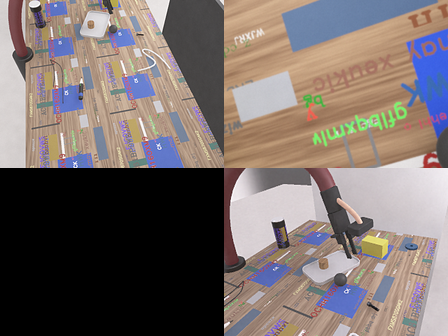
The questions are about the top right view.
1. Distance of the spot at (340,97) from the lens?
[A] 176 mm [B] 112 mm
A
2. Where along the depth axis is the spot at (359,26), counting from the camera?
[A] 98 mm [B] 598 mm [C] 179 mm [D] 327 mm
C
3. What's the z-distance of the spot at (315,36) from the camera?
[A] 286 mm [B] 185 mm
B
